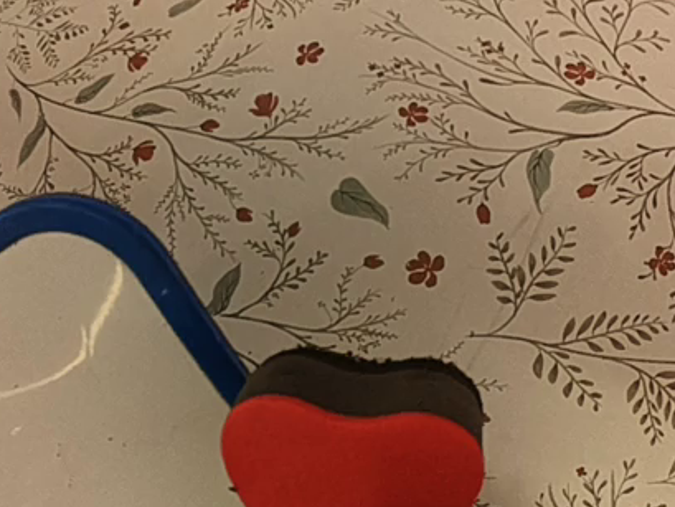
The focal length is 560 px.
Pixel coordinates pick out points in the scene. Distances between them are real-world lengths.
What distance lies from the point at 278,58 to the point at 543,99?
147 mm

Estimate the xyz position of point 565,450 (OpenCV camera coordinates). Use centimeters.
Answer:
(9.1, 7.9, 20.5)

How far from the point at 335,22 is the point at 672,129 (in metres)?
0.193

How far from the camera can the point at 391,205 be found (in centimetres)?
25.8

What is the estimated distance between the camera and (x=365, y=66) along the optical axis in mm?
289

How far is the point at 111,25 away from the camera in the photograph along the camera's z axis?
35.3 cm

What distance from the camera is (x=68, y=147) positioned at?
0.320 m

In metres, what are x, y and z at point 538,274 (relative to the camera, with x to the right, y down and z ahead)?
(0.087, 0.009, 0.232)

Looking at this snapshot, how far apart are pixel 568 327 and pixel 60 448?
0.196m

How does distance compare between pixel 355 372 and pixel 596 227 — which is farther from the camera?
pixel 596 227

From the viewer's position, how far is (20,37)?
381 mm

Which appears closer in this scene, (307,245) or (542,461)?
(542,461)

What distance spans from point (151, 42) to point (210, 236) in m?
0.155

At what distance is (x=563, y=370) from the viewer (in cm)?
21.6

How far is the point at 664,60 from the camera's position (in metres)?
0.253

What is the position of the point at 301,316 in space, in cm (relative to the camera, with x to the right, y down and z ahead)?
(-1.6, 2.8, 24.9)

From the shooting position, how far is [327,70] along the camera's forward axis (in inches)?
11.56

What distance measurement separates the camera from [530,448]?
20.8cm

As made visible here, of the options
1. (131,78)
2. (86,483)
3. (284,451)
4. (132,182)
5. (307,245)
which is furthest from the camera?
(131,78)

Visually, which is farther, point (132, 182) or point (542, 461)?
point (132, 182)

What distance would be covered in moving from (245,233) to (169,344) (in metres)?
0.182

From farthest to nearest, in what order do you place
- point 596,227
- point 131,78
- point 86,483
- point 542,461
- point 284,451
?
point 131,78, point 596,227, point 542,461, point 86,483, point 284,451

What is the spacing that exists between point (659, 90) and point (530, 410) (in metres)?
0.175
